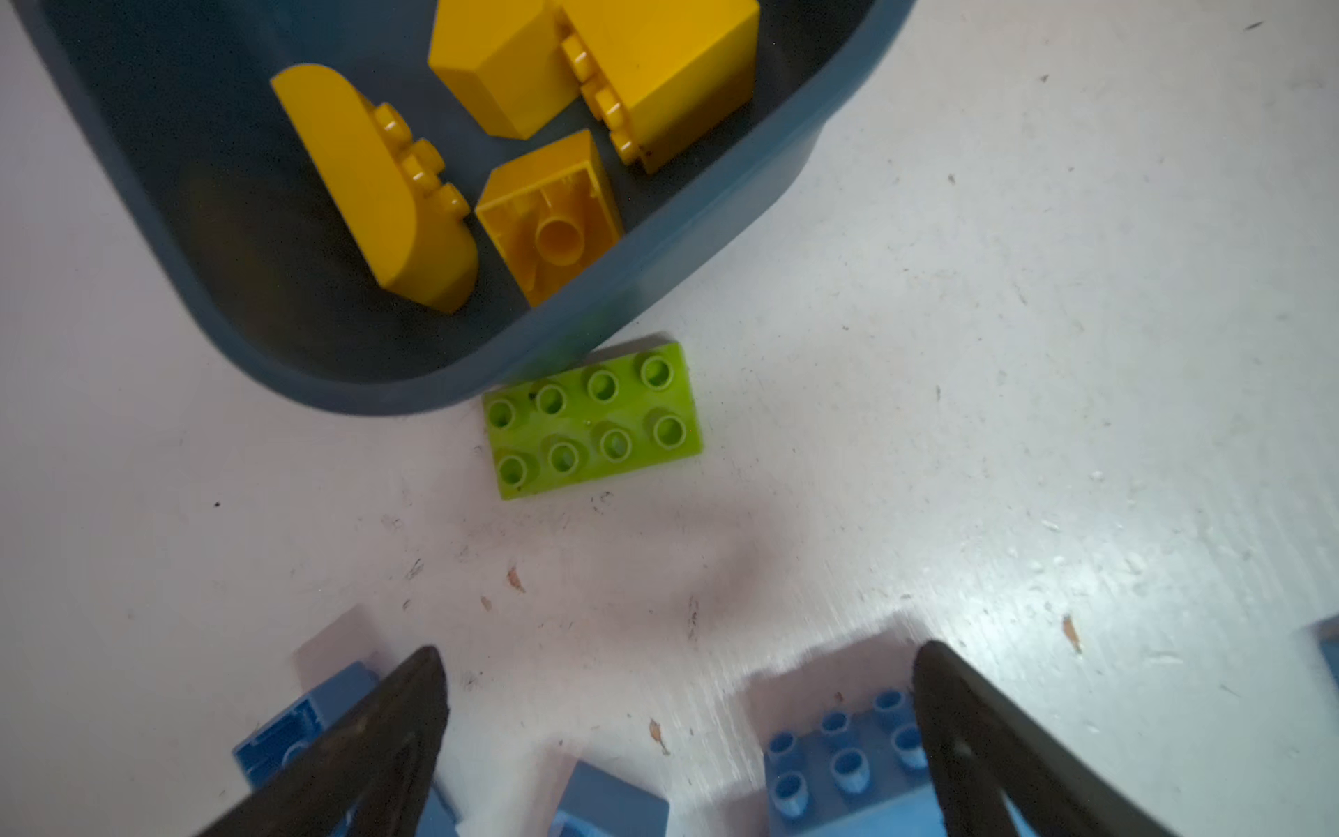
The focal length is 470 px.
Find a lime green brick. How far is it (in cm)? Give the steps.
Location: (607, 420)
Edges: (491, 446), (691, 397)
Size in the image = √((691 - 491)² + (446 - 397)²) = 206 px
True size ≈ 6.2 cm
Distance = focal length · true size / size in the image = 470 · 6.2 / 206 = 14.1 cm
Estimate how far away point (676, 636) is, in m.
0.144
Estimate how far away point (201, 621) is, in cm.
16.6
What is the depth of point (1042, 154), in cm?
13.3
